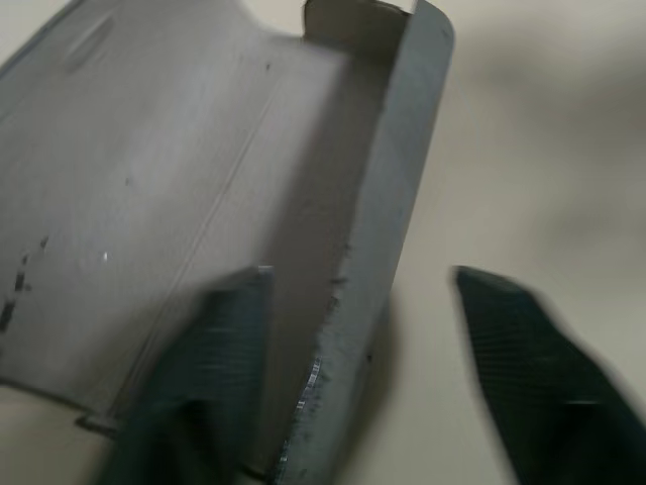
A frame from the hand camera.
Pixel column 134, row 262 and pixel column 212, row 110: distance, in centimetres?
Approximately 6.4 centimetres
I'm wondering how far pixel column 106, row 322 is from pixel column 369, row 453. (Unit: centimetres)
Approximately 7.4 centimetres
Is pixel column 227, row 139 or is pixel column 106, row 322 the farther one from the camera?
Pixel column 227, row 139
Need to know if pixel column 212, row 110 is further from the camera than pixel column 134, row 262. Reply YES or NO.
YES
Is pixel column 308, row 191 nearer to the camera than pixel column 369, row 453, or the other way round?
Pixel column 369, row 453
